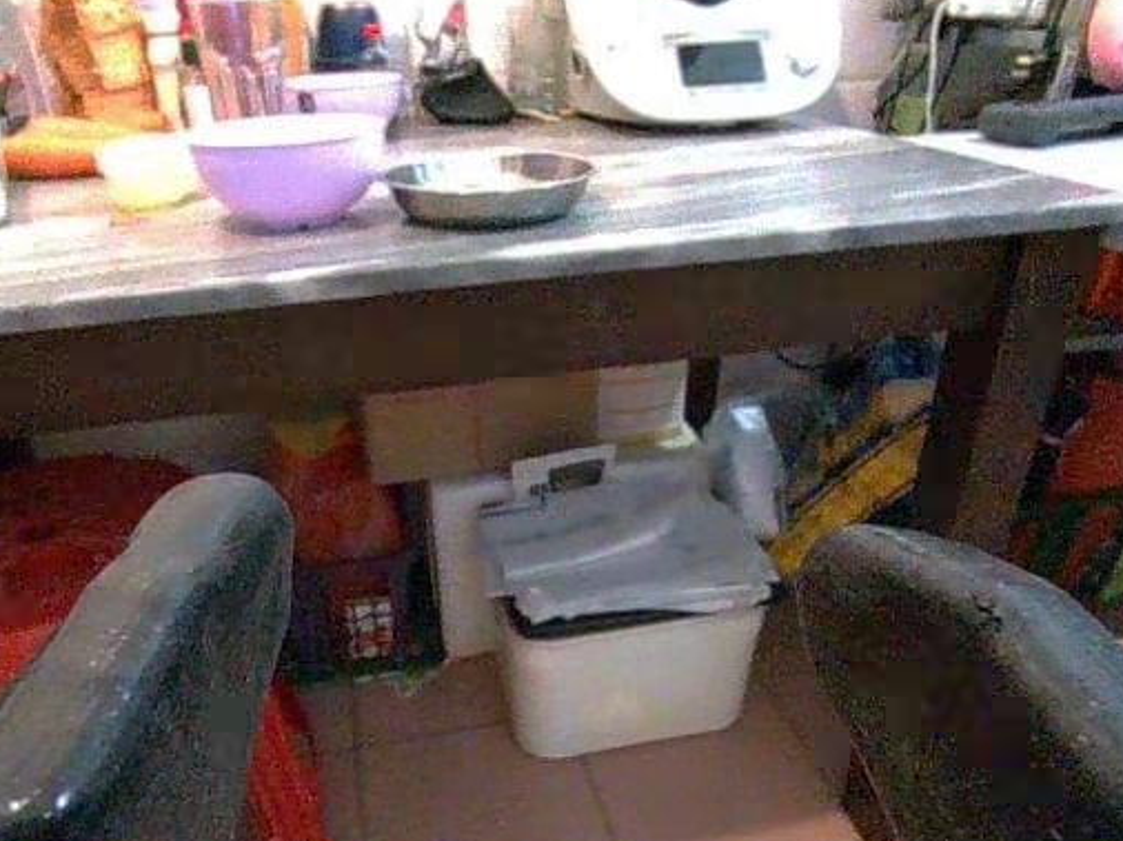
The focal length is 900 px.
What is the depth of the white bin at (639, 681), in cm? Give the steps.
Actual size ≈ 30.5 cm
Edges: (508, 684), (747, 680)
Apparent size = √((747 - 508)² + (684 - 680)²) = 239 px
Depth = focal length · actual size / apparent size = 900 · 30.5 / 239 = 114.9 cm
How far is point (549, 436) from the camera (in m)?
1.182
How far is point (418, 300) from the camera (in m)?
0.583
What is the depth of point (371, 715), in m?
1.228
